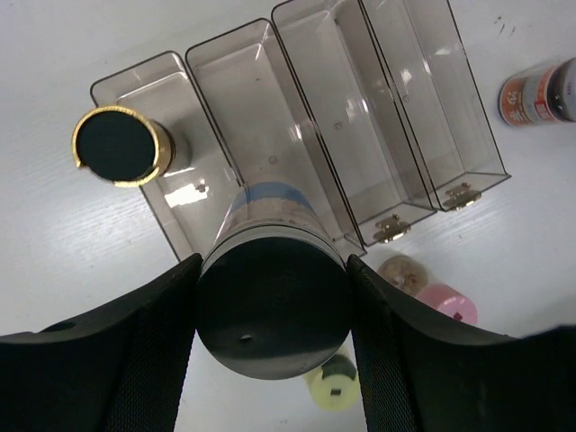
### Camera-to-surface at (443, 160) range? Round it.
40 cm

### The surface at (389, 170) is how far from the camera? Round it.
40 cm

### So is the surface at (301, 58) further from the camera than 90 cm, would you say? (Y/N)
N

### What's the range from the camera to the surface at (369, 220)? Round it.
40 cm

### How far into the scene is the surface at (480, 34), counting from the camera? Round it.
39 cm

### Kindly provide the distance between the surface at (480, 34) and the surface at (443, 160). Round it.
14 cm

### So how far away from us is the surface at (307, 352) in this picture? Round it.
12 cm

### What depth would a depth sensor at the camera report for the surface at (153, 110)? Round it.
34 cm

